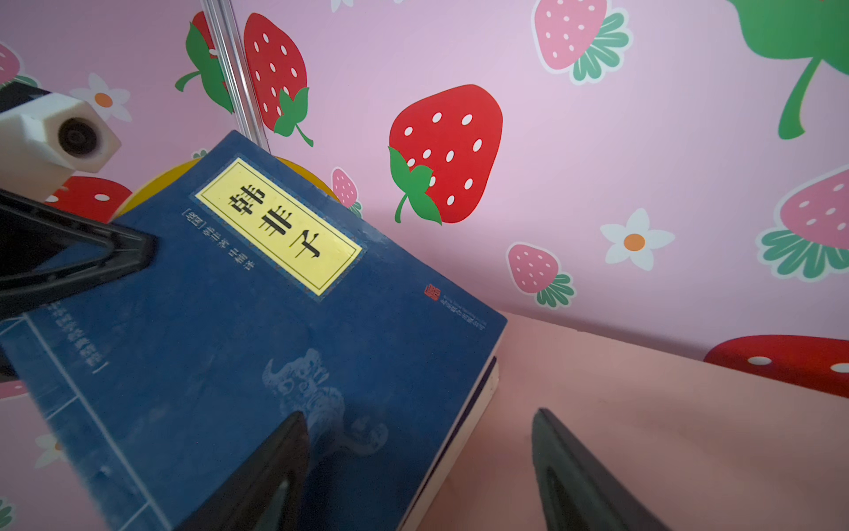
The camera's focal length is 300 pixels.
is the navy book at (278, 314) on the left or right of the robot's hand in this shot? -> Left.
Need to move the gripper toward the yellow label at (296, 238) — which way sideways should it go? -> Left.
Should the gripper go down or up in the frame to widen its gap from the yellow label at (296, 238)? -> Down.
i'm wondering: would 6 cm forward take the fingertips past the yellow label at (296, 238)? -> No.
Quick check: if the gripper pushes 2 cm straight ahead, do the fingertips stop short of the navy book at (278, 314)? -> Yes.
